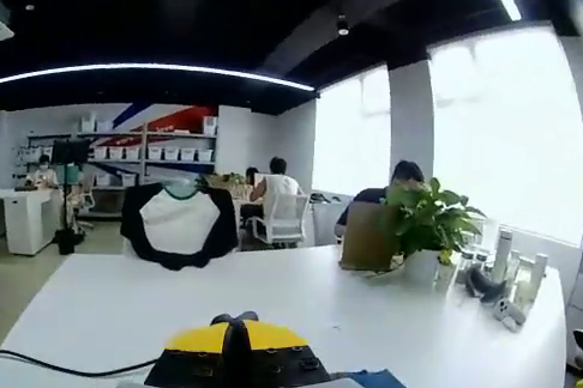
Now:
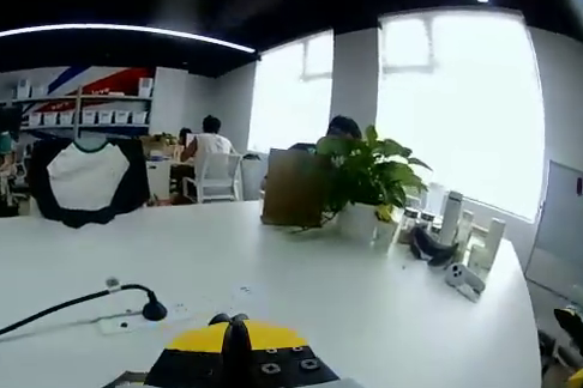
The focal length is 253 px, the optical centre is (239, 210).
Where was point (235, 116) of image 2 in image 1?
[299, 155]
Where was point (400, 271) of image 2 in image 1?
[456, 308]
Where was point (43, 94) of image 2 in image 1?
[108, 128]
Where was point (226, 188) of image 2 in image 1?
[294, 228]
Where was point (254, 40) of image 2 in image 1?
[313, 78]
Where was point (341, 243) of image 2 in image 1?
[408, 286]
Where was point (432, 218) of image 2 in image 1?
[485, 258]
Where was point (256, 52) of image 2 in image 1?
[315, 90]
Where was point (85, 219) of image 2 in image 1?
[183, 262]
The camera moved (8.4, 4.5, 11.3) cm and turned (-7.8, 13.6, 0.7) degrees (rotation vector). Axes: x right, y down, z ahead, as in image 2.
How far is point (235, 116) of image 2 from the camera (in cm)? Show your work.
Same point in image 1: (299, 155)
Lens distortion: small
Corrected for the turn = (299, 155) rotated by (7.8, -13.6, -0.7) degrees = (238, 119)
Shift in x = 238 - 235 = 3 px, too small to triangulate
Depth ≈ 449.8 cm
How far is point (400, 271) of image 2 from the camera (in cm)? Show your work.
Same point in image 1: (456, 308)
Lens distortion: too large to triangulate
Depth ≈ 54.5 cm
